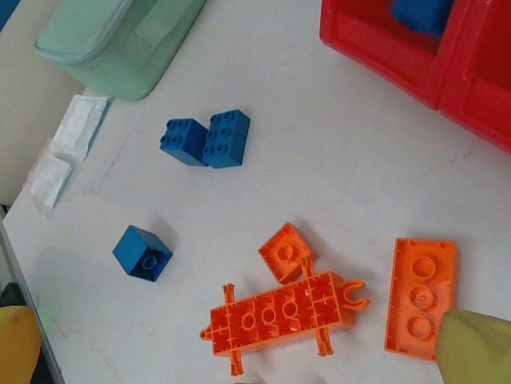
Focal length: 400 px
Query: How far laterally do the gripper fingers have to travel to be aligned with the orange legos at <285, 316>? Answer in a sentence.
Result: Laterally, the orange legos at <285, 316> lies away from the gripper tips by 3.1 centimetres right.
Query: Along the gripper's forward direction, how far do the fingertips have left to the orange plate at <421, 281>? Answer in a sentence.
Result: Depth-wise, along the approach, the orange plate at <421, 281> lies in front of the fingers by 10.9 centimetres.
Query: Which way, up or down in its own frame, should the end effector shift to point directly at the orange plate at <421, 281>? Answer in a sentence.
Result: In the tool frame, the vertical direction toward the orange plate at <421, 281> is down.
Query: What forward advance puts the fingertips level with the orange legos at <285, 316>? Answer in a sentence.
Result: The gripper's remaining advance to be level with the orange legos at <285, 316> is 11.8 centimetres.
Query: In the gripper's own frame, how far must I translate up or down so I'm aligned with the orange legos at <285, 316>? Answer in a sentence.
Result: The up/down move of the end effector in its own frame that lines it up with the orange legos at <285, 316> is 11.4 centimetres down.
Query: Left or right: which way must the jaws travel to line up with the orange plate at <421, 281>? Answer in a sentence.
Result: Relative to my fingers, the orange plate at <421, 281> is on my right.
